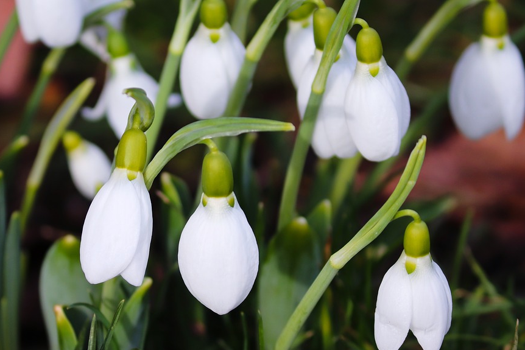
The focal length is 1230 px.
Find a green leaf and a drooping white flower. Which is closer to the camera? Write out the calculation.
Green leaf: pixel (61, 292), depth ≈ 23.0 cm
Drooping white flower: pixel (120, 219), depth ≈ 18.8 cm
Comparison: 18.8 < 23.0
Answer: drooping white flower
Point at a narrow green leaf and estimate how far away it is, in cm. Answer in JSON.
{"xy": [52, 144], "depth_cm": 24.0}
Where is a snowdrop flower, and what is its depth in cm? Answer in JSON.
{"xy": [217, 241], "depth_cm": 18.8}
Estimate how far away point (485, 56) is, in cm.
23.3
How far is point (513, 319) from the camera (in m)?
0.252
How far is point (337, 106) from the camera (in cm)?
21.1
